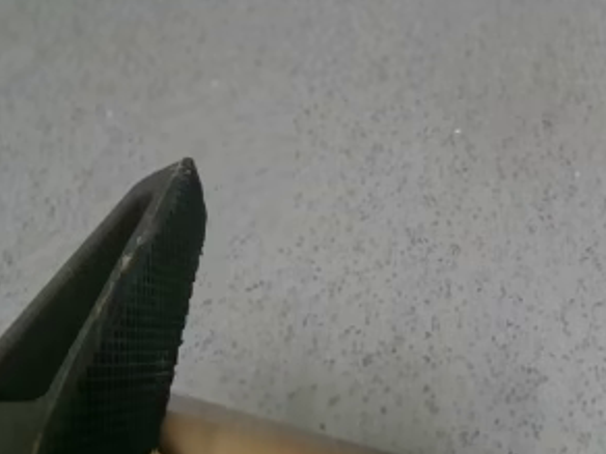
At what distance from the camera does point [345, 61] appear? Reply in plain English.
Estimated at 59.4 cm.
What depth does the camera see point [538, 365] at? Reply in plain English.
Close to 39.0 cm.
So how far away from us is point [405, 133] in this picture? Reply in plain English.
It's about 52.9 cm away.
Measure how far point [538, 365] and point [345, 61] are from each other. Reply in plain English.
Looks like 32.6 cm.
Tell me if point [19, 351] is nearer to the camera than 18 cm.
Yes
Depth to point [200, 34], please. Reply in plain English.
Approximately 65.0 cm.
